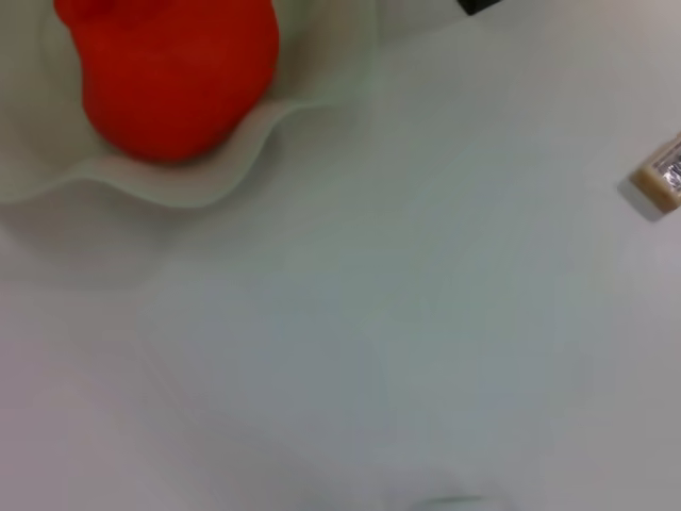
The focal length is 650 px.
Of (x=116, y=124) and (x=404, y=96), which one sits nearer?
(x=116, y=124)

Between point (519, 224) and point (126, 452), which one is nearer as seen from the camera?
point (126, 452)

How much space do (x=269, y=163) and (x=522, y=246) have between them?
115mm

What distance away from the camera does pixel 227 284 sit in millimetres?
269

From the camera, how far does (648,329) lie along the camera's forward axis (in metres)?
0.271

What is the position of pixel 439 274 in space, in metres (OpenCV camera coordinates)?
(0.045, 0.007, 0.274)

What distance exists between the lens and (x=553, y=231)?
282 millimetres

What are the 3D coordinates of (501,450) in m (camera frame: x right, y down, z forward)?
(0.066, 0.075, 0.254)

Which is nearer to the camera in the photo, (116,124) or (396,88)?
(116,124)

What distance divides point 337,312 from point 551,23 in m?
0.175

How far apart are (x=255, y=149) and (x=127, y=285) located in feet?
0.278

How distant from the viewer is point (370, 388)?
25.9cm

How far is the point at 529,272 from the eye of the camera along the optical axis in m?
0.276

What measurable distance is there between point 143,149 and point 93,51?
0.040m

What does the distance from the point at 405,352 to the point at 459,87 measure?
0.126 m

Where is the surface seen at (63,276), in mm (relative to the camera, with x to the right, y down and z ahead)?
(-110, 7, 266)

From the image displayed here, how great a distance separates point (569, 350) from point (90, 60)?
0.701 feet

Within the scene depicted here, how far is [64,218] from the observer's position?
27.3 centimetres

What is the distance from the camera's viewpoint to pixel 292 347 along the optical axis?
10.32 inches

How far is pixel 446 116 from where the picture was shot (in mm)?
296

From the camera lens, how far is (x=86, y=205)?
0.904ft
